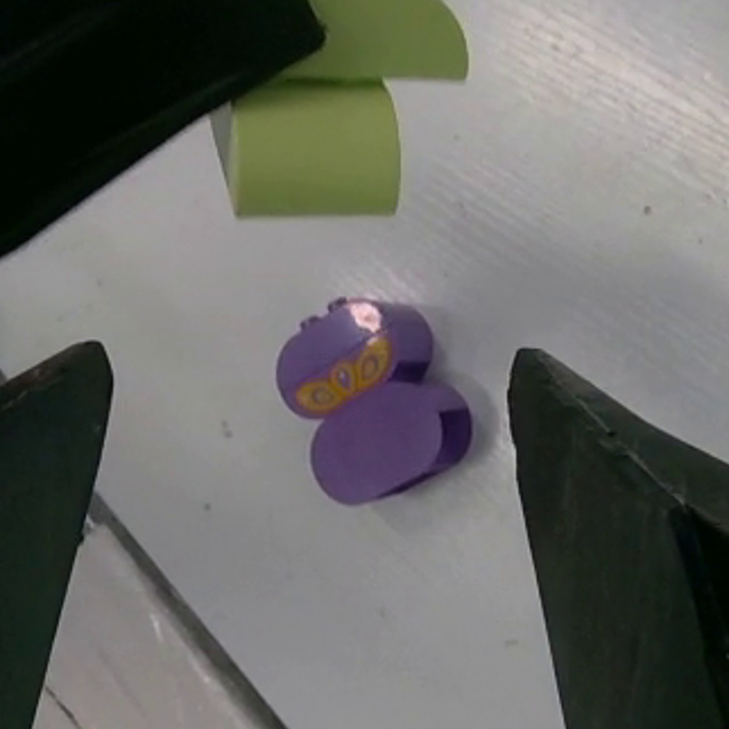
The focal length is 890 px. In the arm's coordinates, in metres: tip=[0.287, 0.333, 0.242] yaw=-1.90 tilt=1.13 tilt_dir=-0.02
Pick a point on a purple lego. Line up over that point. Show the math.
Purple lego: pixel (397, 429)
Where the gripper would land: (649, 387)
Gap right in the picture ≈ -0.090 m
Gap up in the picture ≈ -0.016 m
Picture right, in the arm's axes = (cos(yaw), sin(yaw)) = (cos(-1.90), sin(-1.90)) = (-0.323, -0.946)
Picture up, in the arm's axes = (-sin(yaw), cos(yaw)) = (0.946, -0.323)
Move = gap right · picture right + gap up · picture up = -0.090 · (-0.323, -0.946) + (-0.016) · (0.946, -0.323) = (0.014, 0.090) m
Target = tip + move = (0.287, 0.333) + (0.014, 0.090) = (0.301, 0.423) m
Distance to move = √(0.014² + 0.090²) = 0.091 m
Lined up already (within 0.02 m)? 0.091 ≥ 0.02, so no
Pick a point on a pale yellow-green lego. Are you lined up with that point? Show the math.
Pale yellow-green lego: pixel (388, 28)
Where the gripper would land: (649, 387)
Gap right in the picture ≈ 0.009 m (measured in the arm's xy plane; from this camera angle, the point appears left of the landing spot)
Gap up in the picture ≈ 0.062 m
Picture right, in the arm's axes = (cos(yaw), sin(yaw)) = (cos(-1.90), sin(-1.90)) = (-0.323, -0.946)
Picture up, in the arm's axes = (-sin(yaw), cos(yaw)) = (0.946, -0.323)
Move = gap right · picture right + gap up · picture up = 0.009 · (-0.323, -0.946) + 0.062 · (0.946, -0.323) = (0.056, -0.029) m
Target = tip + move = (0.287, 0.333) + (0.056, -0.029) = (0.343, 0.304) m
Distance to move = √(0.056² + (-0.029)²) = 0.063 m
Lined up (within 0.02 m)? 0.063 ≥ 0.02, so no
